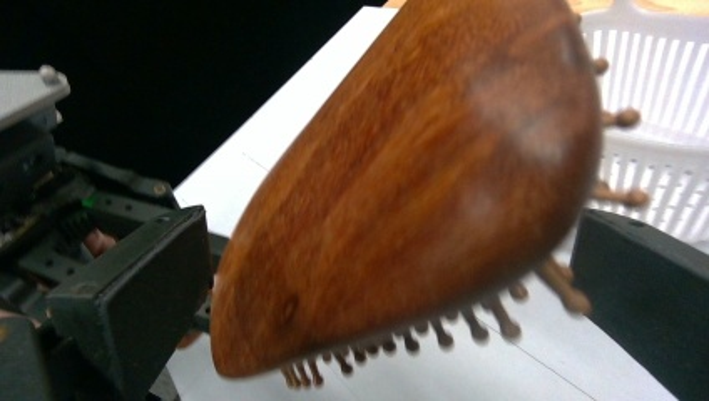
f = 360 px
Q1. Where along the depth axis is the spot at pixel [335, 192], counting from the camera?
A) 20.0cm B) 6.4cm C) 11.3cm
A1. B)

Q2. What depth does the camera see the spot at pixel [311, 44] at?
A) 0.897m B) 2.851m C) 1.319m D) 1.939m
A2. C)

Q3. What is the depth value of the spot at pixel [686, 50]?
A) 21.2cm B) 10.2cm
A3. A)

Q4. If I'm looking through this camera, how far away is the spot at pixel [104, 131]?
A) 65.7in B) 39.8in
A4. B)

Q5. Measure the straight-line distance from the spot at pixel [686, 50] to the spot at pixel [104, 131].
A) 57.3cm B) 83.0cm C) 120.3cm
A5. C)

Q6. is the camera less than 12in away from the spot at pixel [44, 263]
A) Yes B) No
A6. A)

